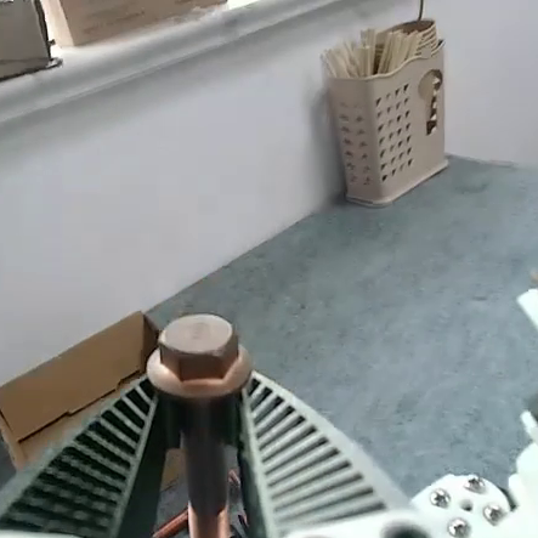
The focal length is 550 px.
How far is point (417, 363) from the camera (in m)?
0.45
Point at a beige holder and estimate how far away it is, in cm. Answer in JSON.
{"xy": [389, 115], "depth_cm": 64.4}
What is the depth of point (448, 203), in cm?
66.6
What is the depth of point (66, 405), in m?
0.49
